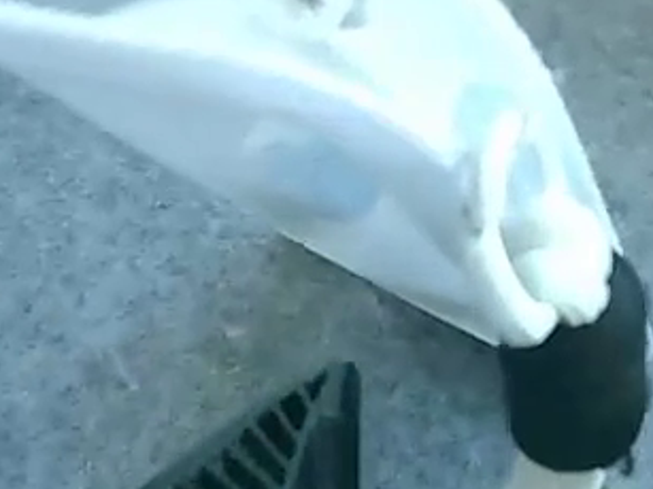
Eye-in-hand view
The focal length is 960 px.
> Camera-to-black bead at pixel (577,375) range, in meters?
roughly 0.112 m
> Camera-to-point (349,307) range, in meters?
roughly 0.286 m
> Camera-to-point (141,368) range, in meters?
roughly 0.282 m
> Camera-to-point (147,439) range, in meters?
roughly 0.266 m
